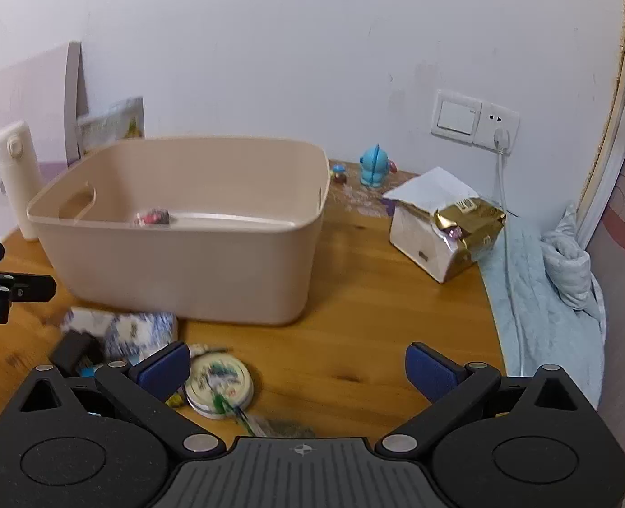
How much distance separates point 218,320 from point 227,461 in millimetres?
262

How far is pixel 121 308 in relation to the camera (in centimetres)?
30.6

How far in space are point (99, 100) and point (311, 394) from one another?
2.596 feet

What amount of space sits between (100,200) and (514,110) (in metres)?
0.708

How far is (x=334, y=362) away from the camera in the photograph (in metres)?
0.287

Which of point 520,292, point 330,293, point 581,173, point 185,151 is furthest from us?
point 581,173

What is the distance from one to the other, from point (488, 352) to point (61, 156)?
90.0 centimetres

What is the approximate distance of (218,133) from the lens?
65.1 cm

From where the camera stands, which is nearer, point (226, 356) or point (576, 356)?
point (226, 356)

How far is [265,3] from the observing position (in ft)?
1.583

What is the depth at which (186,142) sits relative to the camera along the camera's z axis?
392 millimetres

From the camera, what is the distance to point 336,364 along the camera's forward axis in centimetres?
28.5

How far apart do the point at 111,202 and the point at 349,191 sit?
365mm

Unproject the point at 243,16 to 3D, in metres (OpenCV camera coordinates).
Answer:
(-0.124, -0.439, 0.500)

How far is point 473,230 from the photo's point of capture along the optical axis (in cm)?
36.6

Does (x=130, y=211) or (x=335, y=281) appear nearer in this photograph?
(x=335, y=281)

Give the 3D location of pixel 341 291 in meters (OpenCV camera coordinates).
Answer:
(0.031, 0.040, 0.358)

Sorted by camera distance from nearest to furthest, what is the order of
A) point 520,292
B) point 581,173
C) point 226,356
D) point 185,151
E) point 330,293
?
1. point 226,356
2. point 330,293
3. point 185,151
4. point 520,292
5. point 581,173

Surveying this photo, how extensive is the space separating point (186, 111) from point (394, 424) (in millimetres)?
671

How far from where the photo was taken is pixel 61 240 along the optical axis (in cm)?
24.1

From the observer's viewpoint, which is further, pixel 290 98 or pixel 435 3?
pixel 290 98

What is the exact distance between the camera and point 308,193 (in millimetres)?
406

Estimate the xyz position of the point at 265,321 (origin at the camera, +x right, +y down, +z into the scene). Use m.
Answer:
(-0.043, 0.062, 0.303)
